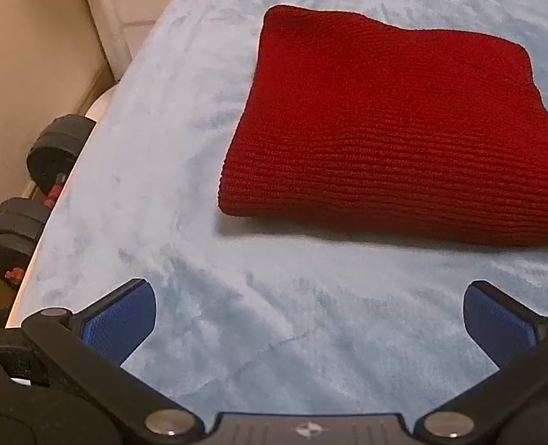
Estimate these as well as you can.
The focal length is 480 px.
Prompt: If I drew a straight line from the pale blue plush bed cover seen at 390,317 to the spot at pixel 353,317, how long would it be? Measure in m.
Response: 0.026 metres

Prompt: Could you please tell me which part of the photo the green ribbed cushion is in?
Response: The ribbed cushion-like item is actually red rather than green, and it is at the top right.

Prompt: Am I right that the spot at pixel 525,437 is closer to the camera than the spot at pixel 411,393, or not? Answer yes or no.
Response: yes

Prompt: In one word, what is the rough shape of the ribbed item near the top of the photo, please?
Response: Rectangular

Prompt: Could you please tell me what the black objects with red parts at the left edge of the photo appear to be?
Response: Dumbbells

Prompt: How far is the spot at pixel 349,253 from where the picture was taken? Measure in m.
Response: 0.354 metres

